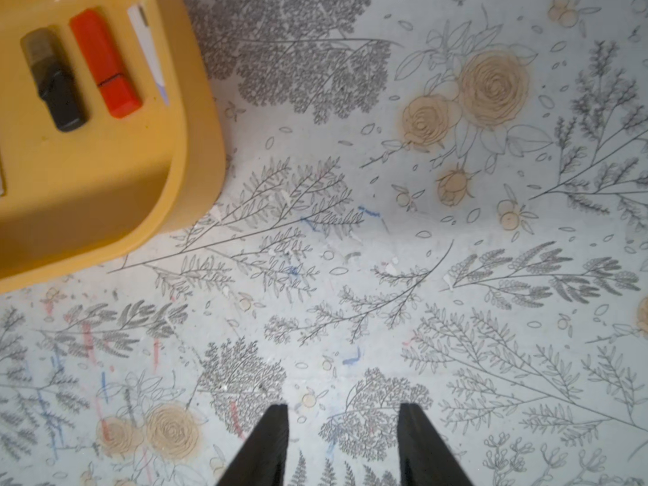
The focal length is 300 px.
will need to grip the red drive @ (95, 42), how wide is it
about 19 millimetres
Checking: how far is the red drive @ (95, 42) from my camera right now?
about 173 millimetres
